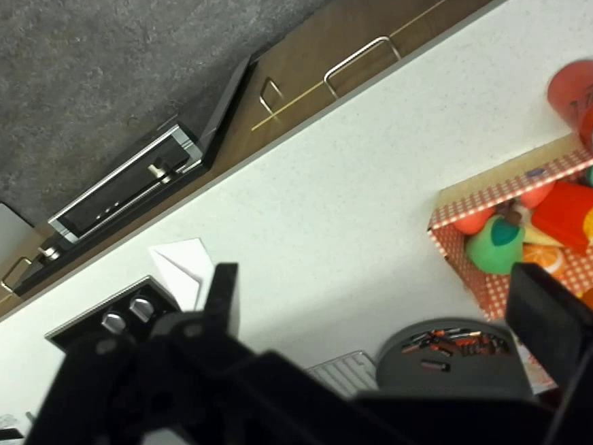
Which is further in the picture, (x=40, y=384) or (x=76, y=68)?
(x=76, y=68)

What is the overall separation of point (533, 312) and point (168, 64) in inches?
62.83

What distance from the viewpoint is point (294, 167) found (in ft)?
2.258

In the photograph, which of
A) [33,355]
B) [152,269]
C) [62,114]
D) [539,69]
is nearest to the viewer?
[539,69]

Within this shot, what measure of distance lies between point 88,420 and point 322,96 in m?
0.700

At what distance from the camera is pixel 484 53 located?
0.577m

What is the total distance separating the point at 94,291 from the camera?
86.9 cm

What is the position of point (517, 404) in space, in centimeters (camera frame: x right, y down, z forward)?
(4.1, 3.4, 9.6)

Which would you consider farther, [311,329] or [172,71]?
[172,71]

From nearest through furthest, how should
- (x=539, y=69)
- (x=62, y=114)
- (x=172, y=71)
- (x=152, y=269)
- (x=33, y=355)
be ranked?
(x=539, y=69), (x=152, y=269), (x=33, y=355), (x=172, y=71), (x=62, y=114)

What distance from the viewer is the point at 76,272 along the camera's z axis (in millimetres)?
859

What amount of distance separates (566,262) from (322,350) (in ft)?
1.412

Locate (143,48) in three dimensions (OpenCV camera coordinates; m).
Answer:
(-0.486, -0.550, 1.554)

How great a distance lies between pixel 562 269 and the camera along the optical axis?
638mm

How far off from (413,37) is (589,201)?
299mm

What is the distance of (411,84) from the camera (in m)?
0.606

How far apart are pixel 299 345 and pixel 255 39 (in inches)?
38.90

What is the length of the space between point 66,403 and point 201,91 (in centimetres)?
161.3

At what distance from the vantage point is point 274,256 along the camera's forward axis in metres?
0.784

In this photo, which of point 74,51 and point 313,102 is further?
point 74,51

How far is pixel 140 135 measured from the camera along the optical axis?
68.37 inches

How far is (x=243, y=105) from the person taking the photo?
1.064 meters

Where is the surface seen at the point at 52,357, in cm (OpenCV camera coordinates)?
(-49.3, 27.3, 99.0)
